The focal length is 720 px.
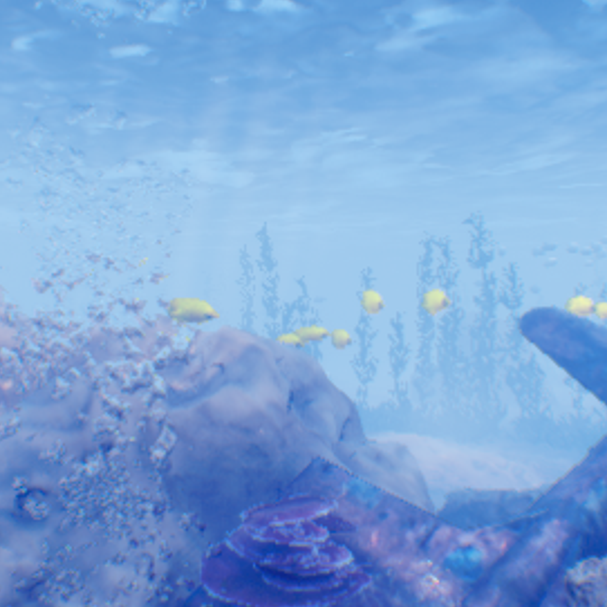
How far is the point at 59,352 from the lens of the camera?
39.5 feet

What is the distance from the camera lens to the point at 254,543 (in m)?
7.64

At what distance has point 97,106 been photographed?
27.7 meters

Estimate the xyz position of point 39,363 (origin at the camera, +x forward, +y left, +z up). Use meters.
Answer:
(11.63, 4.27, -0.91)

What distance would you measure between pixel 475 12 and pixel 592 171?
24.8 m

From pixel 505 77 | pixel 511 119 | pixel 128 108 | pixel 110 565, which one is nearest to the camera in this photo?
pixel 110 565

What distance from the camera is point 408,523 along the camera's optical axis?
8.27 meters

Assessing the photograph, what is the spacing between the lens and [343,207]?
53.7m

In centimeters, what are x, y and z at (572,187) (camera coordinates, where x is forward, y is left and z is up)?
(4592, -1726, 773)

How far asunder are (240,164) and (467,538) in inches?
1283

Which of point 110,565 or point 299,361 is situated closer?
point 110,565

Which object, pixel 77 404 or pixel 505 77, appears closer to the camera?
pixel 77 404

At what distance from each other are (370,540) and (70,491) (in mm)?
3554

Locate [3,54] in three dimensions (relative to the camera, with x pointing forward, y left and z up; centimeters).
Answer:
(2203, 962, 803)

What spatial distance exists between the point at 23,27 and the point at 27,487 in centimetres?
1606

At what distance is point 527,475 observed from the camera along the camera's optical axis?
20.7 m

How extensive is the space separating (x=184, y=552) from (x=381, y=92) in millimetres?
21134

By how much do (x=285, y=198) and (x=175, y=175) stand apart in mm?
10195

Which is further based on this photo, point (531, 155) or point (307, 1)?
point (531, 155)

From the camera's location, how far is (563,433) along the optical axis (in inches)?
1042

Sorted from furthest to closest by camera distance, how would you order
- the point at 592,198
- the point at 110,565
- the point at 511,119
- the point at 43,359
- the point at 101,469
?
1. the point at 592,198
2. the point at 511,119
3. the point at 43,359
4. the point at 101,469
5. the point at 110,565

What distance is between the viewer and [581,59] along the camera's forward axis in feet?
75.2

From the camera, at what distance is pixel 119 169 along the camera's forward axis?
130ft
